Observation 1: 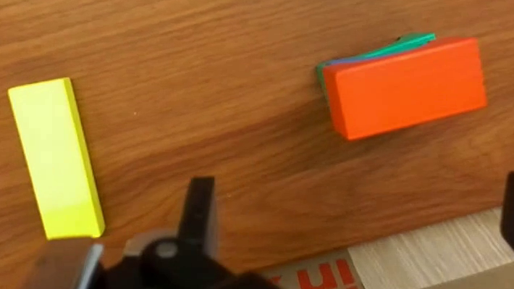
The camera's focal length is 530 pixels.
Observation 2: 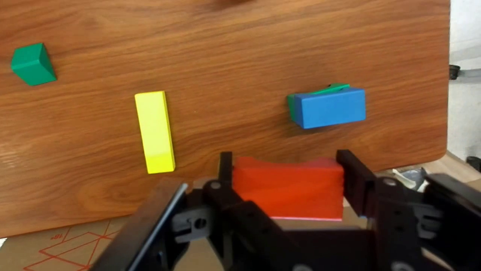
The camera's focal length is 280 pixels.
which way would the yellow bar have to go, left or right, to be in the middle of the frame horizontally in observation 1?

right

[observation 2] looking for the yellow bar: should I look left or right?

left

